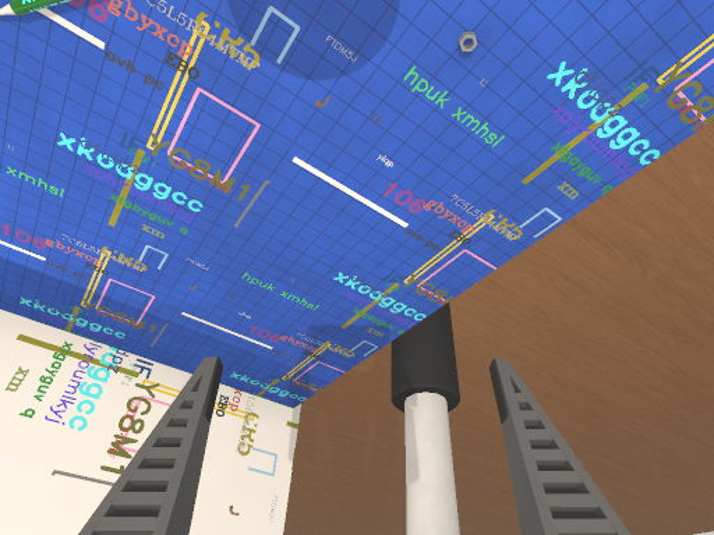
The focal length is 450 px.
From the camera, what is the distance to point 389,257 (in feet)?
1.387

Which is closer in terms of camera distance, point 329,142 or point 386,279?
point 329,142

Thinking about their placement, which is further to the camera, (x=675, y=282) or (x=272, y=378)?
(x=675, y=282)

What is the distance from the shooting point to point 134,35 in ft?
0.937

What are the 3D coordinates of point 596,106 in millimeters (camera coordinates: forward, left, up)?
(305, -162, 109)

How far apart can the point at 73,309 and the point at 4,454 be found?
154 mm

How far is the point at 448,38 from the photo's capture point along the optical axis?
0.278 metres

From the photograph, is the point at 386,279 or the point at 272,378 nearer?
the point at 386,279

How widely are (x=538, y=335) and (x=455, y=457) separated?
1.264 metres

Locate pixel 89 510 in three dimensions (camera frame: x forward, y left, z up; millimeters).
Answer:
(466, 276, -251)

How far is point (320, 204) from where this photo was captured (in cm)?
38.0

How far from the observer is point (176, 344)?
0.555 m

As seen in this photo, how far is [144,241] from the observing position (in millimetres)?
423

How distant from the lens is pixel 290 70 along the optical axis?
0.297 m

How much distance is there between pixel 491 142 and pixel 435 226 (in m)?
0.089

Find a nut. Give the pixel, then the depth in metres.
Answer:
(470, 46), 0.277 metres

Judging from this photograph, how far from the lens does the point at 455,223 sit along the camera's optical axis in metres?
0.388

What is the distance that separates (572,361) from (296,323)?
1616 millimetres
